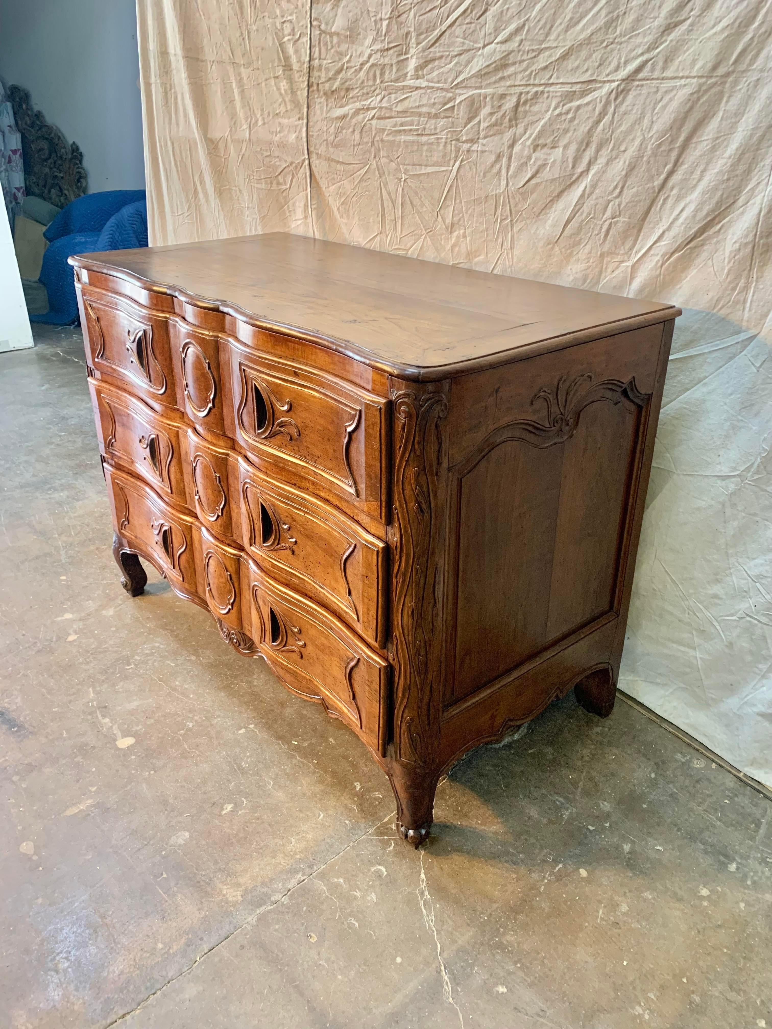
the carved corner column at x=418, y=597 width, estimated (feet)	0.3
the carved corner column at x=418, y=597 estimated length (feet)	2.6
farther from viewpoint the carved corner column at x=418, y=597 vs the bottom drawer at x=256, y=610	bottom drawer
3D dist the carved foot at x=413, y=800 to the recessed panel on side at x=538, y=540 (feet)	1.8
